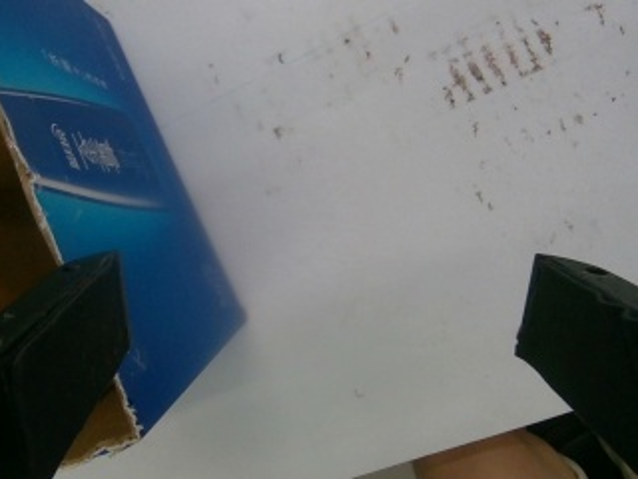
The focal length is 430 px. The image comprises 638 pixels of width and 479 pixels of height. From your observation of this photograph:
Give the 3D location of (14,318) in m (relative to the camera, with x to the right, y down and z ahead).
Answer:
(-0.049, 0.013, 0.066)

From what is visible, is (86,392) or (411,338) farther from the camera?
(411,338)

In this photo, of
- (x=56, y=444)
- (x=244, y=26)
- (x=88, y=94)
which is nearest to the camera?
(x=56, y=444)

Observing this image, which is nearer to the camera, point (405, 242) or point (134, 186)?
point (134, 186)

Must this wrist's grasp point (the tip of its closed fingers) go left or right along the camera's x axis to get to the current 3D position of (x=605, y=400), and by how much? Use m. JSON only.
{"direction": "right", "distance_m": 0.050}

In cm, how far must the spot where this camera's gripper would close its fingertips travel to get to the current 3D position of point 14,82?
15.1

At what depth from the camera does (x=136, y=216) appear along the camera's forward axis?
221mm

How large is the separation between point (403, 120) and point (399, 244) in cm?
8.4

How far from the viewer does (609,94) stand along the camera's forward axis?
29.0cm

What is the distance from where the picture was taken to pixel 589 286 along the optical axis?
8.1 centimetres

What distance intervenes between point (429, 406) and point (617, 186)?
193 mm

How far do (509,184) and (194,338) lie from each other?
225 millimetres

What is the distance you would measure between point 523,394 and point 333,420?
13.5 cm

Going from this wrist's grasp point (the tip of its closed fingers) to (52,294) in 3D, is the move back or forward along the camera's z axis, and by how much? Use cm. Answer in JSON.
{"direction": "back", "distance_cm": 4.0}

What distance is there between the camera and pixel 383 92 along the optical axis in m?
0.30

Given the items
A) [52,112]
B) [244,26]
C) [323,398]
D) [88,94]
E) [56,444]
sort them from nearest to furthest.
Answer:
[56,444] → [52,112] → [88,94] → [244,26] → [323,398]

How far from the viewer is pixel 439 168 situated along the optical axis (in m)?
0.30

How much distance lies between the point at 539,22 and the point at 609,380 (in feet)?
0.92

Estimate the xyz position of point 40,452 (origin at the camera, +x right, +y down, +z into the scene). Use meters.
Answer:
(-0.043, 0.033, 0.062)

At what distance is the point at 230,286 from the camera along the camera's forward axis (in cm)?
31.8

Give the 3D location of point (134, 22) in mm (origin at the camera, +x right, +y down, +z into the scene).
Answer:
(-134, -158, 303)

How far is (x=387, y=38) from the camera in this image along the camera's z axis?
0.965ft

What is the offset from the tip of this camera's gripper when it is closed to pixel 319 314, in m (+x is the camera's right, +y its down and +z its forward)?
(0.001, 0.047, 0.204)

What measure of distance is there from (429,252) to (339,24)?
0.17 meters

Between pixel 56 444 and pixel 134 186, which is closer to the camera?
pixel 56 444

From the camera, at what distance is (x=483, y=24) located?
0.29 m

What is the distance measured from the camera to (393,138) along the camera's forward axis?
0.988 ft
